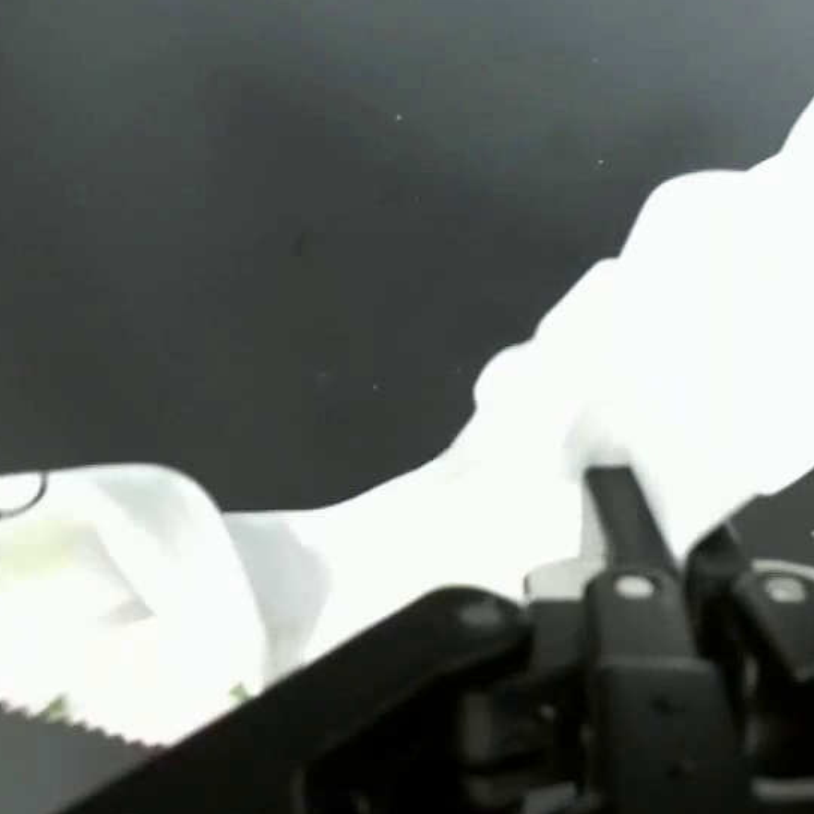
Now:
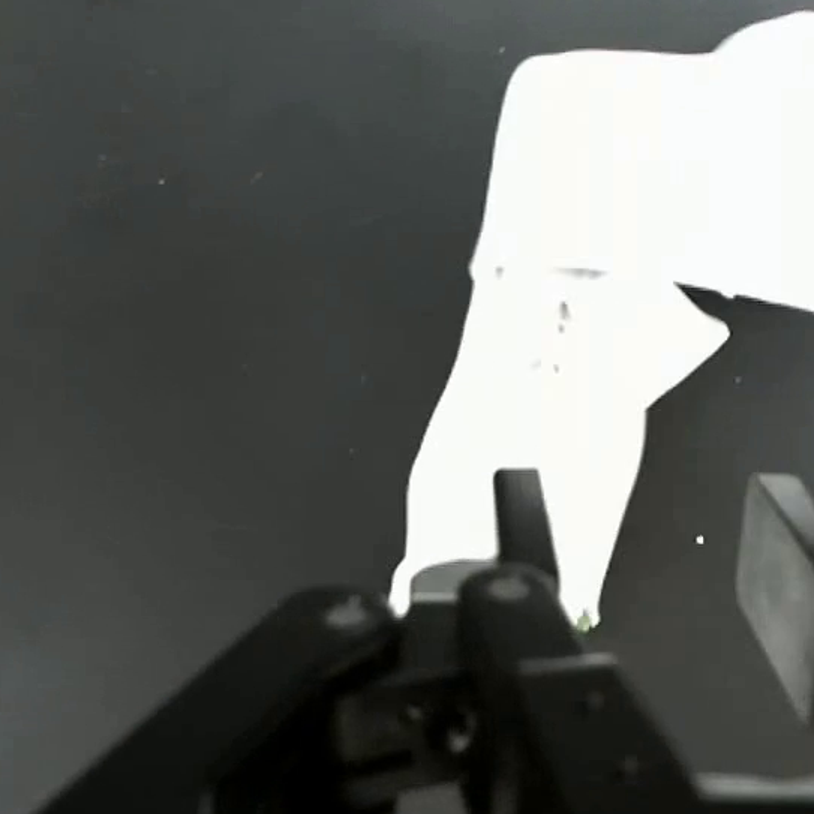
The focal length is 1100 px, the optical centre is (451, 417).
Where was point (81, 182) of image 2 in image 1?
[306, 391]
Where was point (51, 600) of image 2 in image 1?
hidden
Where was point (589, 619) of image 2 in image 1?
hidden
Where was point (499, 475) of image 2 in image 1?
moved
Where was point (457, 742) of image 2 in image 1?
on the gripper
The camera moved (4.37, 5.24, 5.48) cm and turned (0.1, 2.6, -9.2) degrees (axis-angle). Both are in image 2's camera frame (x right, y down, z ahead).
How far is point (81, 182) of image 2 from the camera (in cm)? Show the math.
In image 1: (306, 391)
Lens distortion: small
Without the rotation = (306, 391) rotated by (-0.1, -2.6, 9.2) degrees = (261, 366)
Shift in y = 366 - 182 = 184 px
Pixels from centre = 366 - 417 = -51 px
Depth = (focal length * move down - pixels from centre * move ahead) / shift = (1100 * 5.24 - (-51) * 5.48) / 184 = (5764 - (-279.48)) / 184 = 6043.48 / 184 = 32.8 cm
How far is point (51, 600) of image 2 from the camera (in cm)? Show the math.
In image 1: hidden, so can't triangulate
Estimated depth: about 36.3 cm
